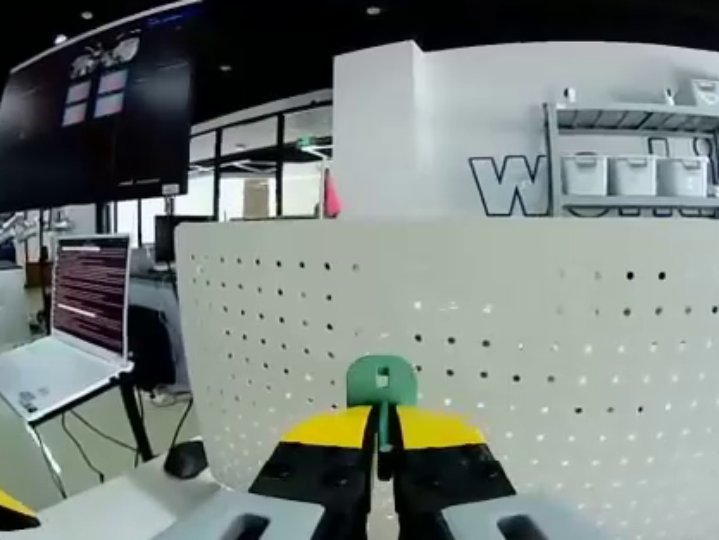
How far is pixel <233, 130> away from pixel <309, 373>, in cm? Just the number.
465.1
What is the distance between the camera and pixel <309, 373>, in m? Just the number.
0.323
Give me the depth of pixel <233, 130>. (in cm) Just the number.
427.2
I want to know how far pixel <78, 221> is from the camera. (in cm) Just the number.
348.5
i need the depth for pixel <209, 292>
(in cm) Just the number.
37.3
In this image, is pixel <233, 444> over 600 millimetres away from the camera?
No
